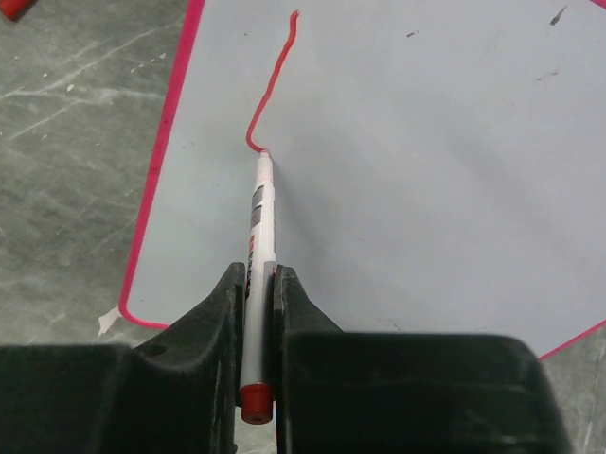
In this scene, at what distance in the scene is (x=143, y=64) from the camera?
1.140ft

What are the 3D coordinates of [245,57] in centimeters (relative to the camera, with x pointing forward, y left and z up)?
(17.3, 2.5, 7.2)

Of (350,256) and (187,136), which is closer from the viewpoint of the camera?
(187,136)

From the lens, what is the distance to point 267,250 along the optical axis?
0.15m

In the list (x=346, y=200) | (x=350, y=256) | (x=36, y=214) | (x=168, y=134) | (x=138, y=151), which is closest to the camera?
(x=168, y=134)

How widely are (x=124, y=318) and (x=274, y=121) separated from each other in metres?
0.22

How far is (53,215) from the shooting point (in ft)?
1.01

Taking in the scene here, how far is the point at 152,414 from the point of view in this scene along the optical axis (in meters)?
0.05

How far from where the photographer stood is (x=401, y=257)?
287mm

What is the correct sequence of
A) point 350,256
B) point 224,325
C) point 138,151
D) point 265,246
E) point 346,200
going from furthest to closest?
point 138,151, point 350,256, point 346,200, point 265,246, point 224,325

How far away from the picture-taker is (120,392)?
0.04 meters

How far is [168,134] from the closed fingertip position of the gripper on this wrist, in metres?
0.09

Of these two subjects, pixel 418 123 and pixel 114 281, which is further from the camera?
pixel 114 281

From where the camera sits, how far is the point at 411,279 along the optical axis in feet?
1.01

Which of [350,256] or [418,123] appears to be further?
[350,256]

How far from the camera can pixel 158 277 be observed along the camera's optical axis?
26.9cm

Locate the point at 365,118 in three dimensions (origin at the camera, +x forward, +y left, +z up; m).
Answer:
(0.203, -0.031, 0.053)

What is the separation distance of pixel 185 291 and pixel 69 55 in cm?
21.9

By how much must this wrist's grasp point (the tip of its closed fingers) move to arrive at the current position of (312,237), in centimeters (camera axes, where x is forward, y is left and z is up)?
(11.2, -1.9, 1.1)

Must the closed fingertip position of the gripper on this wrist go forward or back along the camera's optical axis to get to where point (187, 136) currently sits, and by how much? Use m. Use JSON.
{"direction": "forward", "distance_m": 0.048}

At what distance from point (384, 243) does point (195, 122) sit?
5.73 inches

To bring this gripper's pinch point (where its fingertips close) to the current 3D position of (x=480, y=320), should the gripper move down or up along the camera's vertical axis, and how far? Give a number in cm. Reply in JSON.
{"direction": "down", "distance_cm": 6.3}

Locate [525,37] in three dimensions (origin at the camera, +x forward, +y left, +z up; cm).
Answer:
(18.3, -9.7, 8.3)

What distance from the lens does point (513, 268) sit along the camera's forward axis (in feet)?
1.02

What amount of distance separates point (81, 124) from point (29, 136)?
0.04 meters

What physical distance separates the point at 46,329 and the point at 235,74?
249 millimetres

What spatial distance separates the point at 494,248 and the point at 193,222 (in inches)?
8.05
